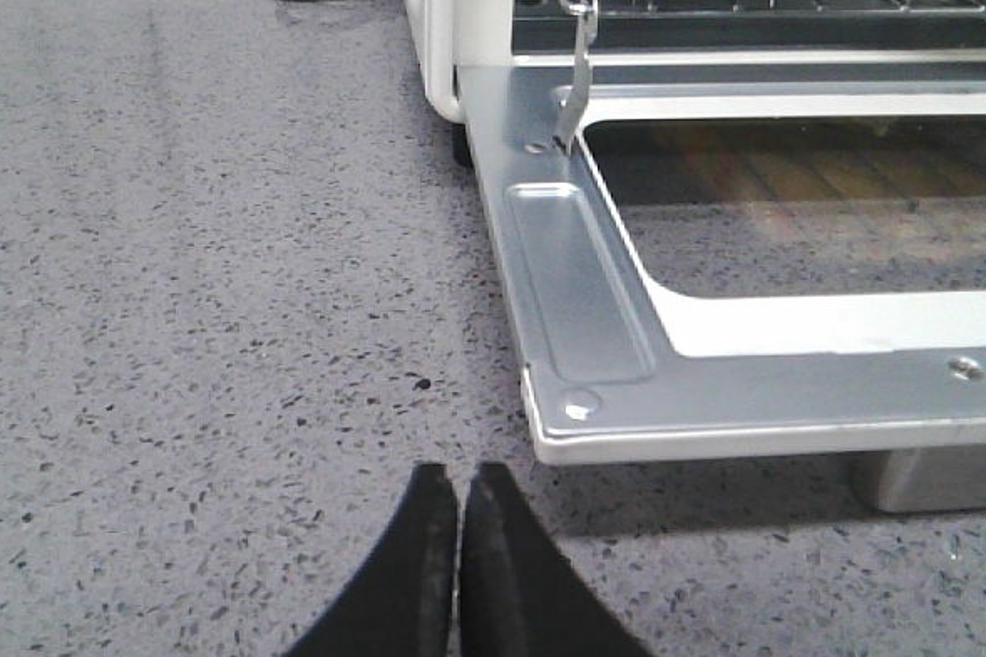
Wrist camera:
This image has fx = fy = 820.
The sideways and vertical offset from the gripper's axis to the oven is 8 cm to the right and 3 cm up.
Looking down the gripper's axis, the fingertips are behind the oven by 16 cm.
